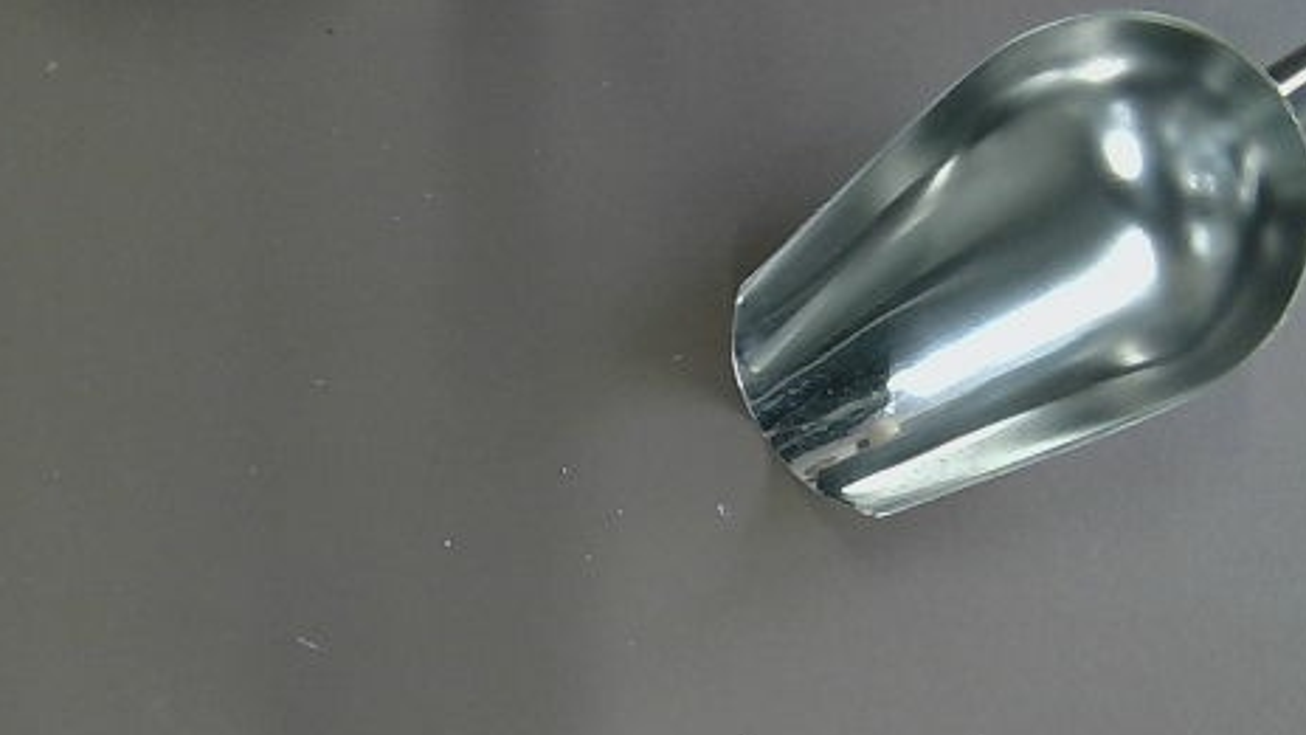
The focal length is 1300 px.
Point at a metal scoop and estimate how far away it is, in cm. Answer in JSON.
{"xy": [1082, 232], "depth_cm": 32.6}
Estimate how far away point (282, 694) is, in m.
0.356
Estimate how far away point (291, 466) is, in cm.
35.8
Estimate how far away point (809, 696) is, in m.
0.353
